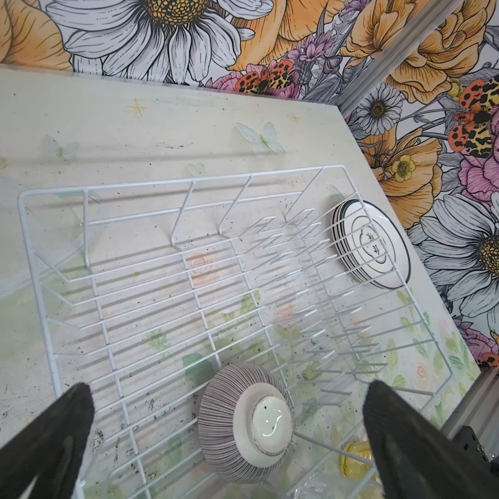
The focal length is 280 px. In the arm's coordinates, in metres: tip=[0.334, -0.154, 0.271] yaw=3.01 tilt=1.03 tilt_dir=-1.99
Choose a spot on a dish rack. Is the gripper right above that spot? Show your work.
Dish rack: at (205, 277)
Where the gripper would land: (124, 403)
Gap right in the picture ~ 0.086 m
Gap up in the picture ~ 0.148 m
Picture right, in the arm's axes = (cos(yaw), sin(yaw)) = (cos(3.01), sin(3.01)) = (-0.991, 0.131)
Picture up, in the arm's axes = (-sin(yaw), cos(yaw)) = (-0.131, -0.991)
Move = gap right * picture right + gap up * picture up = 0.086 * (-0.991, 0.131) + 0.148 * (-0.131, -0.991) = (-0.105, -0.135) m
Goal = tip + move = (0.334, -0.154) + (-0.105, -0.135) = (0.229, -0.289) m
Distance to move = sqrt((-0.105)**2 + (-0.135)**2) = 0.171 m
Lined up (within 0.02 m)? 0.171 >= 0.02, so no
